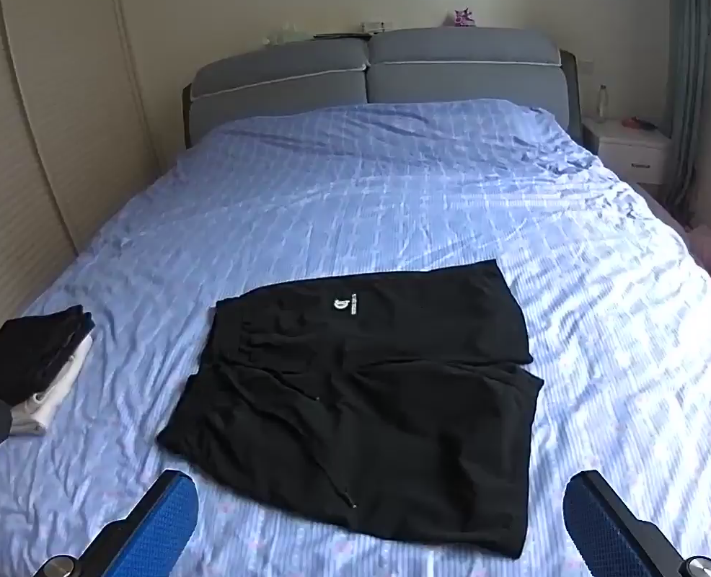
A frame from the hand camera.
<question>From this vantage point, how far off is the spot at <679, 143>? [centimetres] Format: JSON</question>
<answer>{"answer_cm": 162.7}</answer>
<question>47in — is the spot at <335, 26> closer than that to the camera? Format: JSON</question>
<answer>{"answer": false}</answer>
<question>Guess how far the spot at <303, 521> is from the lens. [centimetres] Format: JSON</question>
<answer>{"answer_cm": 46.3}</answer>
